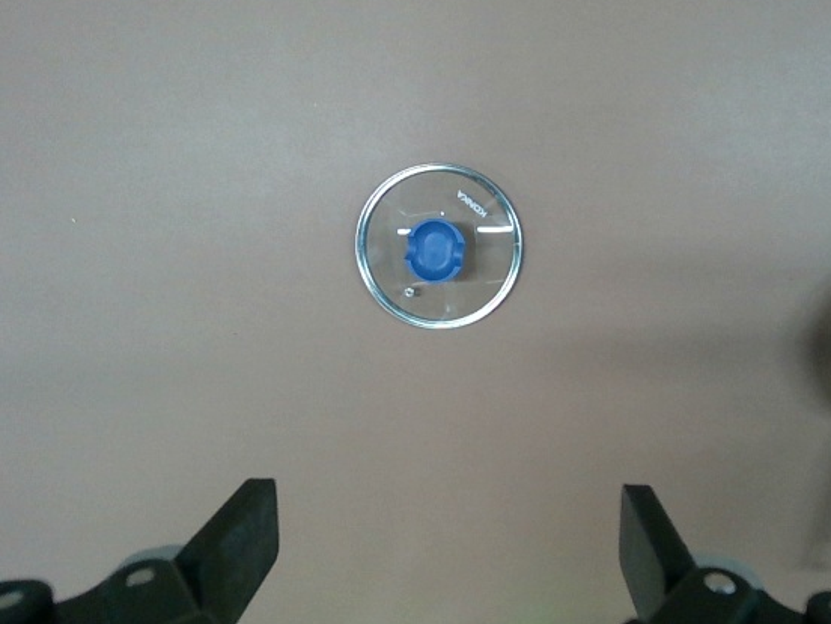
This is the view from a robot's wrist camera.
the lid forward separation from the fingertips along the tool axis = 40.1cm
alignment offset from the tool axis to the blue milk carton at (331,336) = not in this picture
